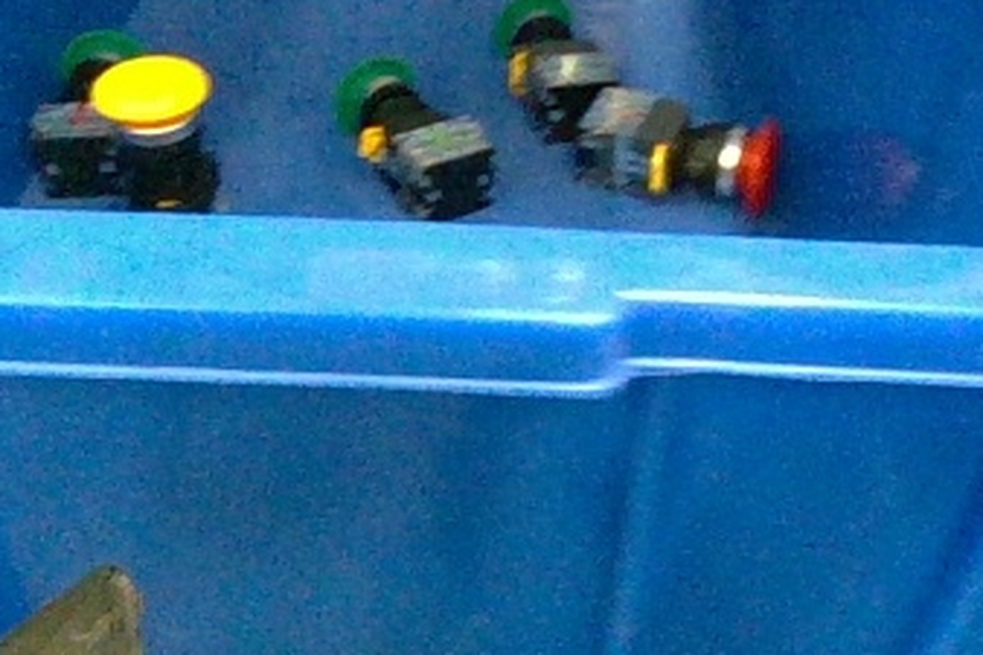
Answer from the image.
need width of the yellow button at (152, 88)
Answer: I'd put it at 4.3 cm.
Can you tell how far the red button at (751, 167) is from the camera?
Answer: Somewhere near 44.5 cm.
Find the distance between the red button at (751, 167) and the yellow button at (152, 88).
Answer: About 22.5 cm.
